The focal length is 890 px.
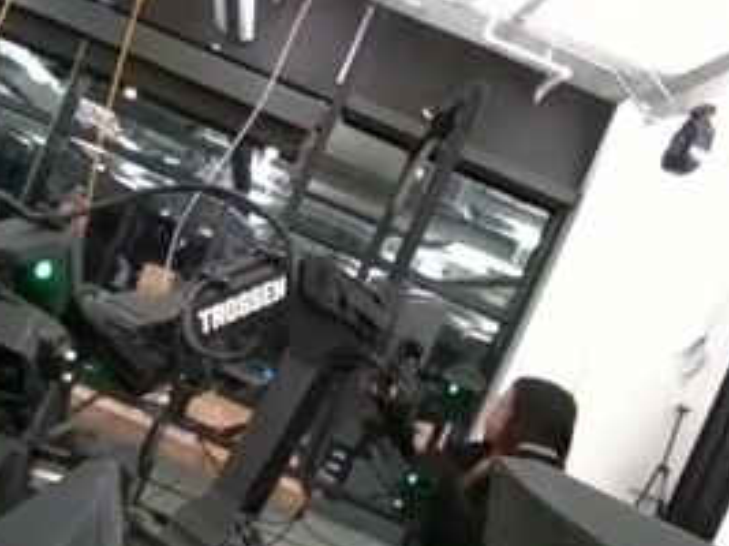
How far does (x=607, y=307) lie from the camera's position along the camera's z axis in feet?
18.833

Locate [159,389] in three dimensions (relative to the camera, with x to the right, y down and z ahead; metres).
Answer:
(-0.149, 0.084, 0.625)

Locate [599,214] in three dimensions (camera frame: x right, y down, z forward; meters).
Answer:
(1.418, -0.349, 5.774)

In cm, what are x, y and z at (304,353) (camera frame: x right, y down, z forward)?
(-5.5, 7.2, 78.3)

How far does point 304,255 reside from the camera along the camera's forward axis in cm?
75.1

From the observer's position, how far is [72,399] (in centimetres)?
53.3

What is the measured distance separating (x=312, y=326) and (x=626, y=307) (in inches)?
207.01

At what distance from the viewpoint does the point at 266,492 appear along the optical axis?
30.15 inches

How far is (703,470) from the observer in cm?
79.7

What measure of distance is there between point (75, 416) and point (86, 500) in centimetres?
48.6

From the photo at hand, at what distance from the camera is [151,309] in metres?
0.624

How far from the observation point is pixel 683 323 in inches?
228.59

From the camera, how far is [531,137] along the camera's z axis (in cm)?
582.7

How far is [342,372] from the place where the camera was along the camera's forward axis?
0.788 metres
